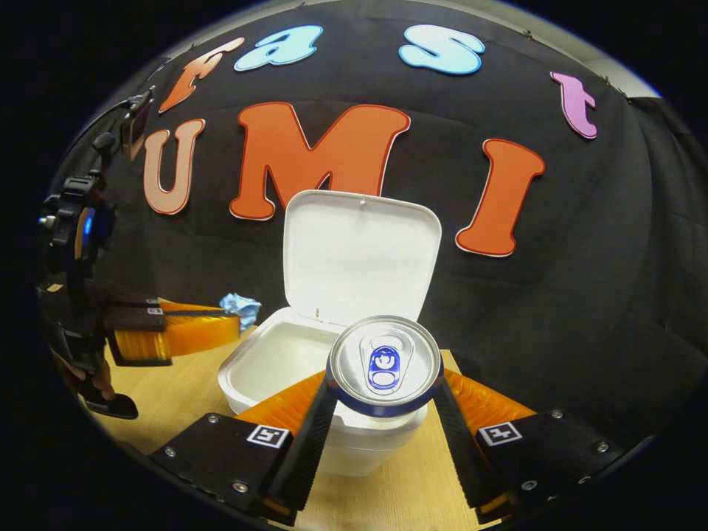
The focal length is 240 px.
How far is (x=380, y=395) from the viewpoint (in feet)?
0.32

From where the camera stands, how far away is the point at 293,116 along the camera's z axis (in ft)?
1.21

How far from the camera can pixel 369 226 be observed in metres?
0.27

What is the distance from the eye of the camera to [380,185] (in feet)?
1.40

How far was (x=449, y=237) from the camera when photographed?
464 millimetres

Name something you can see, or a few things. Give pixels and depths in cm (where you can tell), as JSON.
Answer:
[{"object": "blue pop can", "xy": [383, 365], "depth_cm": 10.8}, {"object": "paper", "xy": [240, 305]}, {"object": "white desktop bin", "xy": [268, 361], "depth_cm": 26.4}, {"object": "light wooden table", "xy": [386, 487]}]

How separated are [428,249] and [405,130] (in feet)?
0.93

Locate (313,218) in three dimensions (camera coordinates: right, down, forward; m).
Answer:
(-0.050, -0.063, 0.276)

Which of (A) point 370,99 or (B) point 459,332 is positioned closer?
(A) point 370,99

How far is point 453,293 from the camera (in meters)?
0.53

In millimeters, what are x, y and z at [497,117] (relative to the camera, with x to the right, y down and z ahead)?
(276, -348, 323)

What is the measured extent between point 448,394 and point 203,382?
49.9 centimetres

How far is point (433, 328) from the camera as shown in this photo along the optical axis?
0.58 m

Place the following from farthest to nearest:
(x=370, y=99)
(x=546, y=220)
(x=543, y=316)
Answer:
(x=543, y=316)
(x=546, y=220)
(x=370, y=99)

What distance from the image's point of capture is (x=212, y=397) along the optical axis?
331 millimetres

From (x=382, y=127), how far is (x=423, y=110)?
92 mm

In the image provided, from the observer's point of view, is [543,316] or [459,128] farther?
[543,316]

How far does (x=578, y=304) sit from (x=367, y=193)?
613 mm
